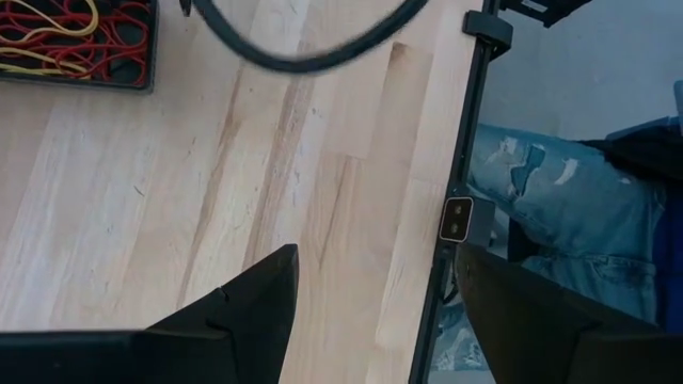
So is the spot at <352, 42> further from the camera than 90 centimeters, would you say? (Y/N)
N

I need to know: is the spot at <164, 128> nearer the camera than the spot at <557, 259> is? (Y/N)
Y

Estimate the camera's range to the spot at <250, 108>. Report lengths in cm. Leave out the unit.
32.7

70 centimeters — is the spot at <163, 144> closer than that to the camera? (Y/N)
Y

